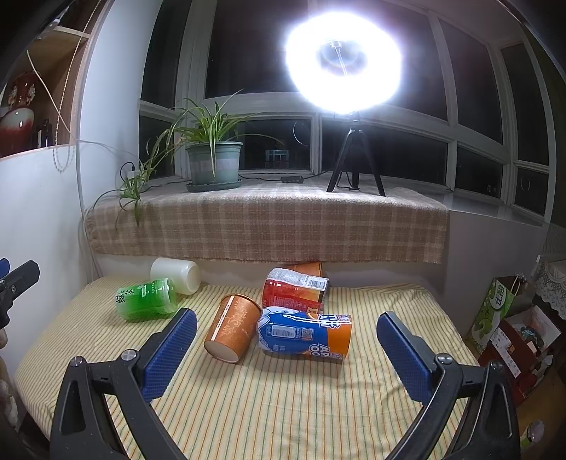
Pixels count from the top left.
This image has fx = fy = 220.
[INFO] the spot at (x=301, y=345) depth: 26.0 cm
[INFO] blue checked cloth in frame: 0
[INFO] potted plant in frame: 1
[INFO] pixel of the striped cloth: (x=283, y=406)
